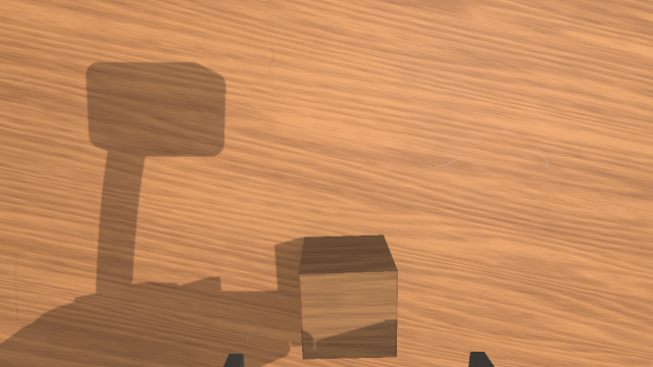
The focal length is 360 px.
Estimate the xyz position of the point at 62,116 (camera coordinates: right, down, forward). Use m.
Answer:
(-0.129, -0.033, 0.174)

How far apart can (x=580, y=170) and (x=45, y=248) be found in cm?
28.1

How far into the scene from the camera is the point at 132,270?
193 millimetres

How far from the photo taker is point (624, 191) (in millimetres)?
181

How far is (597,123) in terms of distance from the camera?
173 millimetres

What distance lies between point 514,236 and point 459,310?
51mm

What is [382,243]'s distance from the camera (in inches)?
6.95

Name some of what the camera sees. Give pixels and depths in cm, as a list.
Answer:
- cube [348,298]: 15.0 cm

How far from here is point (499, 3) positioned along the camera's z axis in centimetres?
16.0

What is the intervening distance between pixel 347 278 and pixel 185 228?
9.3 centimetres

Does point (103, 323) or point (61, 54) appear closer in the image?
point (61, 54)

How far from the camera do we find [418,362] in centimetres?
20.6

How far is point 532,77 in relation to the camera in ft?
0.551

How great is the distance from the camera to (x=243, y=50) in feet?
0.544

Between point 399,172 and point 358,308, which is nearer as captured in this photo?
point 358,308

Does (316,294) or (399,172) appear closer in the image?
(316,294)

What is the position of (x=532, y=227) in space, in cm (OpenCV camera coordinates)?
(10.7, 2.3, 18.6)

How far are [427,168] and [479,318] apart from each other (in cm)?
9.2
